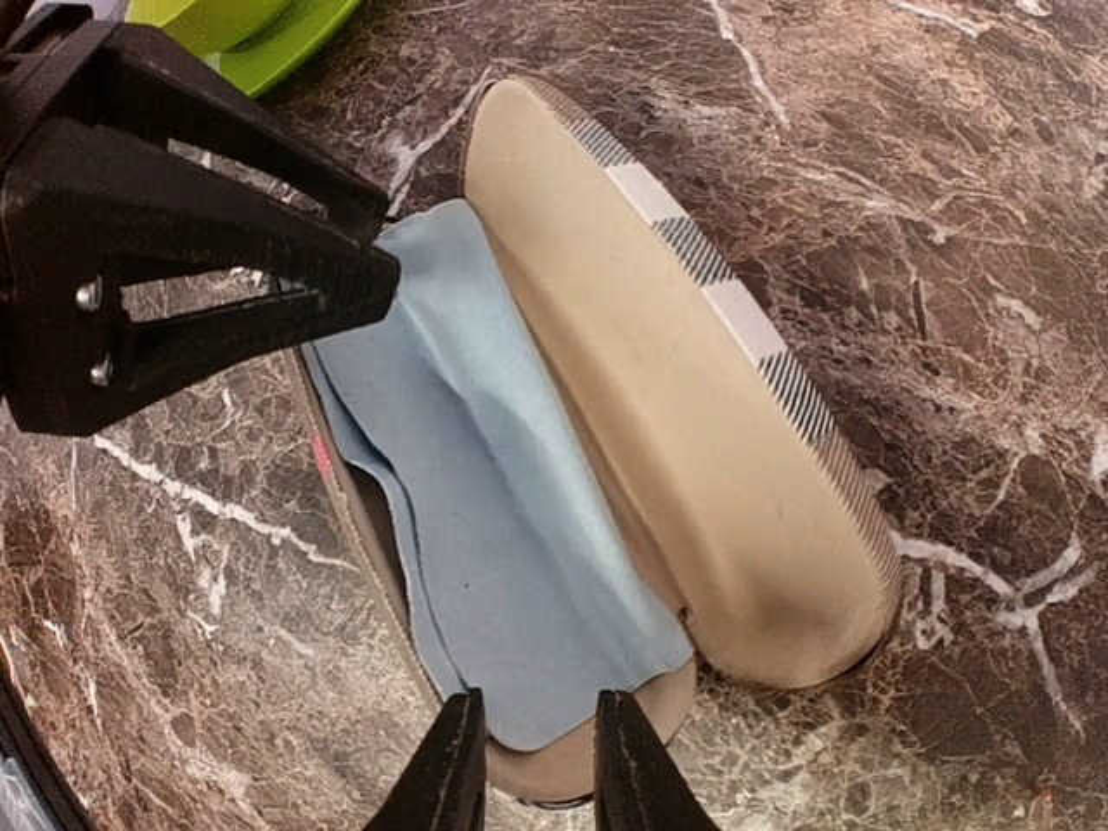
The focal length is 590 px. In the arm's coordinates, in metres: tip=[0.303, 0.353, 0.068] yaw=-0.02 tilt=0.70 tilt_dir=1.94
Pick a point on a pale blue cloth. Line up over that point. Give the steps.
Pale blue cloth: pixel (537, 613)
Spot straight below the gripper: (577, 683)
Offset right in the picture ≈ -0.009 m
Offset up in the picture ≈ 0.015 m
Picture right, in the arm's axes = (cos(yaw), sin(yaw)) = (cos(-0.02), sin(-0.02)) = (1.000, -0.020)
Picture up, in the arm's axes = (-sin(yaw), cos(yaw)) = (0.020, 1.000)
Move = offset right × picture right + offset up × picture up = -0.009 × (1.000, -0.020) + 0.015 × (0.020, 1.000) = (-0.009, 0.015) m
New position = tip + move = (0.303, 0.353) + (-0.009, 0.015) = (0.294, 0.368) m
Distance to move = √((-0.009)² + 0.015²) = 0.017 m
Lined up already (within 0.02 m)? 0.017 < 0.02, so yes
